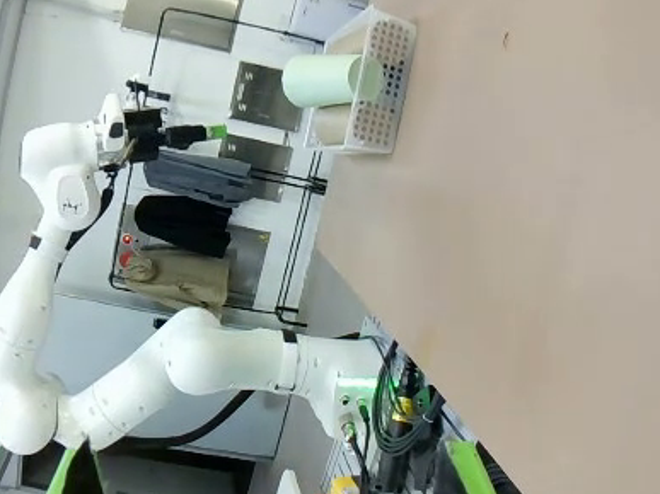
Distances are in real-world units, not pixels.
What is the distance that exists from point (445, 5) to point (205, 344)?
2.008ft

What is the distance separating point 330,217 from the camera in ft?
3.725

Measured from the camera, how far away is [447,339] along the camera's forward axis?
0.610m

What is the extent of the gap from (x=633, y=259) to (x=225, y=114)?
377.5 centimetres

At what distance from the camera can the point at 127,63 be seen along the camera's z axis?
3761mm

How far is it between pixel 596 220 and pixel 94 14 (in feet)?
12.960

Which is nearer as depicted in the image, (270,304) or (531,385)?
(531,385)

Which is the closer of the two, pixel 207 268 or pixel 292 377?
pixel 292 377

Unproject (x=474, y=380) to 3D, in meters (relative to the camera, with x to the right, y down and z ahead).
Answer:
(0.133, 0.120, 0.543)

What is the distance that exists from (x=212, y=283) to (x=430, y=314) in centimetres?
346.0

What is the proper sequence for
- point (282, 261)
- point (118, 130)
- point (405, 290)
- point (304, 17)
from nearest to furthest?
point (405, 290), point (118, 130), point (304, 17), point (282, 261)

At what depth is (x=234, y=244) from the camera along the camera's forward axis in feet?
13.680

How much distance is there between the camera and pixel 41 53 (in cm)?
363.2

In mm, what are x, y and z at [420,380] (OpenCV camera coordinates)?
(143, 206, 944)

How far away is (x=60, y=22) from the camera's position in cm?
361.8

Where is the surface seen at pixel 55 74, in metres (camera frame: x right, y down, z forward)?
(-1.774, -1.157, 3.680)

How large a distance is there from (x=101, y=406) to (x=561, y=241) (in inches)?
30.77

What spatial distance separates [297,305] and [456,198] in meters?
3.715

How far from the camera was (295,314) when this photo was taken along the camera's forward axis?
4307mm

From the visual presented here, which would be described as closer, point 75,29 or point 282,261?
point 75,29

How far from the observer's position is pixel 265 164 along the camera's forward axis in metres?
4.068

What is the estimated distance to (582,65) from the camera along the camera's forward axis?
464 mm

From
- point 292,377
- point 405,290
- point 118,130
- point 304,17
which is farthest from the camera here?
point 304,17
